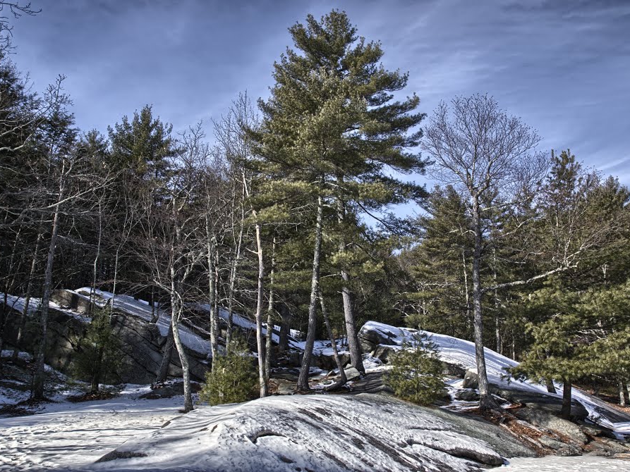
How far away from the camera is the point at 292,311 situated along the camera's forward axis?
74.4ft

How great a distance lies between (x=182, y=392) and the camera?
18734 millimetres

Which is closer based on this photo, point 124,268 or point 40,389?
point 40,389

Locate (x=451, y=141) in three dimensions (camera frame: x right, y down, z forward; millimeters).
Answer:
(5107, -3529, 15715)

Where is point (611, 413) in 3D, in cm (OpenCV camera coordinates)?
(1372, 821, 1915)

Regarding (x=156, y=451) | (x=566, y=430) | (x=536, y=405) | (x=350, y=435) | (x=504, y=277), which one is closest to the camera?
(x=156, y=451)

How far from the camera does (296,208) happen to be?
1467cm

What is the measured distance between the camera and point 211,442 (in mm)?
6194

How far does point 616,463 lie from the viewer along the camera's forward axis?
9623 millimetres

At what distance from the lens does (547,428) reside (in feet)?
41.4

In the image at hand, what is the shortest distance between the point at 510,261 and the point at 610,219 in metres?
6.60

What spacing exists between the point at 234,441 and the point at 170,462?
1074 millimetres

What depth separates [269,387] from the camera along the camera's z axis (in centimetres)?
1763

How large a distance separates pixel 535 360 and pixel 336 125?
9.54 m

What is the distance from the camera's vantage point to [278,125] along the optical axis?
52.9 ft

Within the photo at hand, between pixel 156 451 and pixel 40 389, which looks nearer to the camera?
pixel 156 451

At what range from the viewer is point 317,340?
113ft

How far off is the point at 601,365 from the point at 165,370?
17.7 m

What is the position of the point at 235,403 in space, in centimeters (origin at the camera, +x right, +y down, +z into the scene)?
(-207, 442, 1128)

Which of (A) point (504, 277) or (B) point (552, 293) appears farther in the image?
(A) point (504, 277)

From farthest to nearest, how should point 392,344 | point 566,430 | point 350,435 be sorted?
point 392,344
point 566,430
point 350,435

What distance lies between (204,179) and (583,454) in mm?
16538

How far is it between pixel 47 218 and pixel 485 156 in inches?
799
